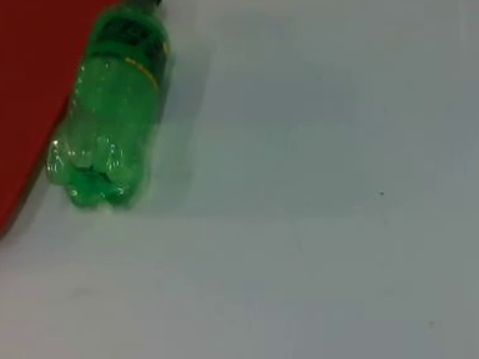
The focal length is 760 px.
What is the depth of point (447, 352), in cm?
45.0
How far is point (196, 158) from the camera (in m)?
0.565
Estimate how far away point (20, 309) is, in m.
0.481
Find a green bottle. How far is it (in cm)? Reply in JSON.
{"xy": [101, 140], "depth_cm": 50.9}
